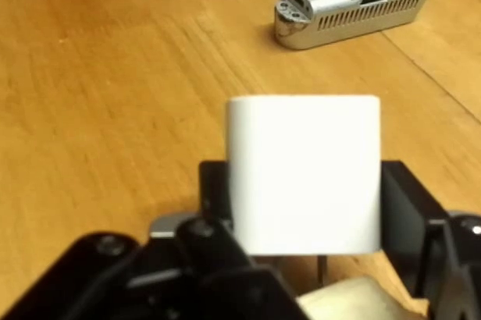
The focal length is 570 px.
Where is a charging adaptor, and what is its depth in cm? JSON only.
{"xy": [304, 176], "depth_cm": 15.0}
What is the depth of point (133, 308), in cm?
11.5
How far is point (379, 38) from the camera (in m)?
0.288
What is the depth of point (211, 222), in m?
0.127
